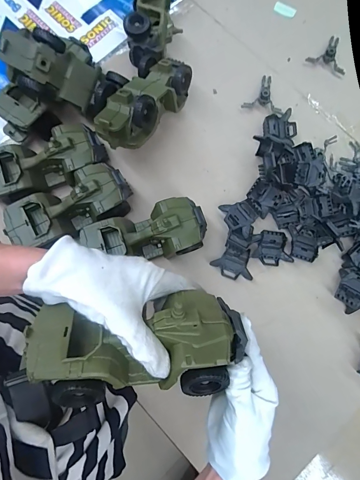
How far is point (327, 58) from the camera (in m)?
0.590
